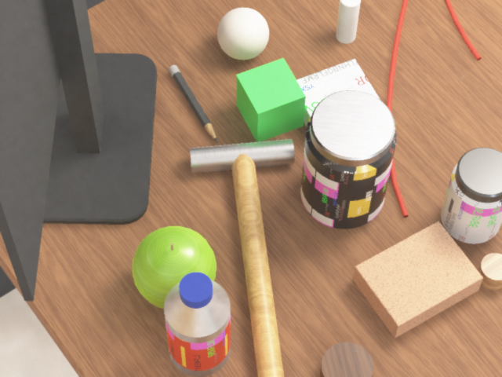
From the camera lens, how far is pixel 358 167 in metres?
1.135

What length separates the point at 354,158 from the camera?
112.2cm

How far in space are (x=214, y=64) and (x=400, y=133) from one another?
0.742 feet

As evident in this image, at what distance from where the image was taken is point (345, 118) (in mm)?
1145

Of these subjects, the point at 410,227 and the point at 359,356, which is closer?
the point at 359,356

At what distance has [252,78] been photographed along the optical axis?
49.87 inches

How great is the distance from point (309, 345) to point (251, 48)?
1.139ft

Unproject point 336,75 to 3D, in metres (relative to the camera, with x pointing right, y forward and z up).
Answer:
(0.095, 1.303, 0.125)

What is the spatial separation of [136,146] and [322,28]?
270mm

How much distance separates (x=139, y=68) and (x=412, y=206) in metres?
0.343

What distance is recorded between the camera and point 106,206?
1235 mm

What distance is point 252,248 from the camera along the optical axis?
1193mm

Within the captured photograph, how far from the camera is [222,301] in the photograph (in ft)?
3.531

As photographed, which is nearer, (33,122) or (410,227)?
(33,122)

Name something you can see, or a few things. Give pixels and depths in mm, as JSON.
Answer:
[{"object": "jar", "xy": [347, 159], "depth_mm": 1122}, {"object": "cube", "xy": [270, 100], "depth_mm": 1252}]

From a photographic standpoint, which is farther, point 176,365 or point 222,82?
point 222,82

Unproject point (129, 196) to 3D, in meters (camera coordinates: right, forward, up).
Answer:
(-0.128, 1.242, -0.009)

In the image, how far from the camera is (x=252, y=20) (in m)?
1.307
